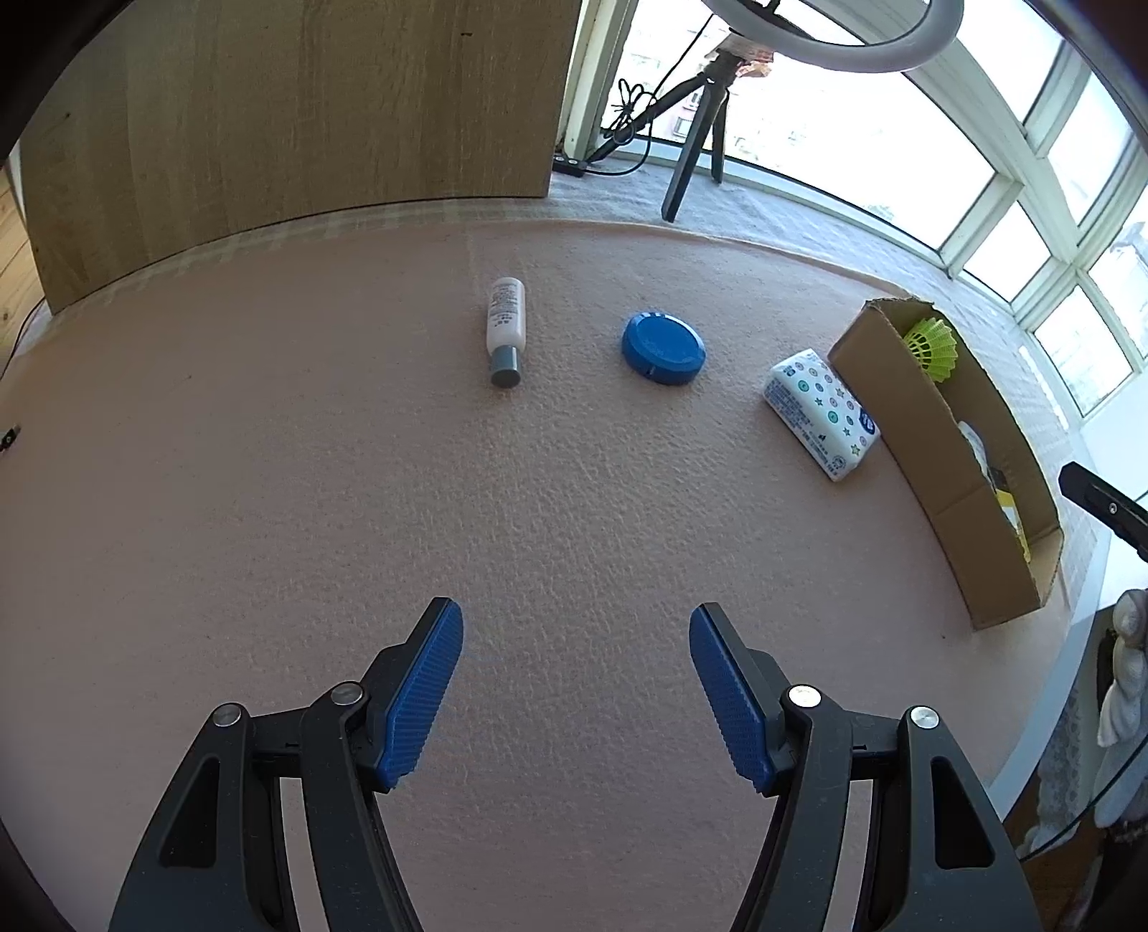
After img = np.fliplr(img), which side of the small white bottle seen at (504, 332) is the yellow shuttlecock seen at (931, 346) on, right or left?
left

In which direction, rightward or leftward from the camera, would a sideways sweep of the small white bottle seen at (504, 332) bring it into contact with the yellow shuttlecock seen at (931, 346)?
rightward

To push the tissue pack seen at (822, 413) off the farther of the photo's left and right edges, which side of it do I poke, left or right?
right

